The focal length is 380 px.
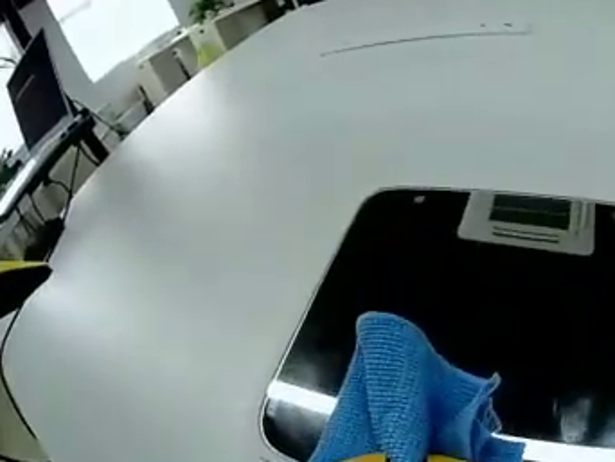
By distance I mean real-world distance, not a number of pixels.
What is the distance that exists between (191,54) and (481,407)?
504.6 centimetres

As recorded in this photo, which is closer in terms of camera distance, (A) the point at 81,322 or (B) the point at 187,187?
(A) the point at 81,322

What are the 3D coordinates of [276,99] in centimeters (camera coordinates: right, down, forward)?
(-4.5, -16.6, 46.1)

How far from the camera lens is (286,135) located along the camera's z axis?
0.364 metres

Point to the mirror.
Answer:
(601,338)

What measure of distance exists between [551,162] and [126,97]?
207.89 inches

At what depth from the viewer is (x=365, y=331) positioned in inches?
5.04

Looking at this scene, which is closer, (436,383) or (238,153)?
(436,383)

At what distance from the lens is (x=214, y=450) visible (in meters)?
0.162

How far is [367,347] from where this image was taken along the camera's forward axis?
4.86 inches

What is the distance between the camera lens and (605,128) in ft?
0.661

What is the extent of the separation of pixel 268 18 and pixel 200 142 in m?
4.220

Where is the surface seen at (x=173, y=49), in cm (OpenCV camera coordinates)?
(-184.0, -239.9, 436.4)

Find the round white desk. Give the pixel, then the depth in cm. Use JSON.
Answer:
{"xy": [240, 173], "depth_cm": 34.7}

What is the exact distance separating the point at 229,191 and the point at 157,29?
5287 millimetres

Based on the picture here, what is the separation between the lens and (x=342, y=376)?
6.17 inches

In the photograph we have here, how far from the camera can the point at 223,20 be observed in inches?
142.06

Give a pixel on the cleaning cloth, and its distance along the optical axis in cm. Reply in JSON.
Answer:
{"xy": [401, 410], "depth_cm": 10.3}

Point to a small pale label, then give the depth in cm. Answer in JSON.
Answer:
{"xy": [525, 220], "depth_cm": 17.2}

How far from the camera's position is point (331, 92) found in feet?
1.323

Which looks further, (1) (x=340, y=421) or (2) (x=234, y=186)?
(2) (x=234, y=186)
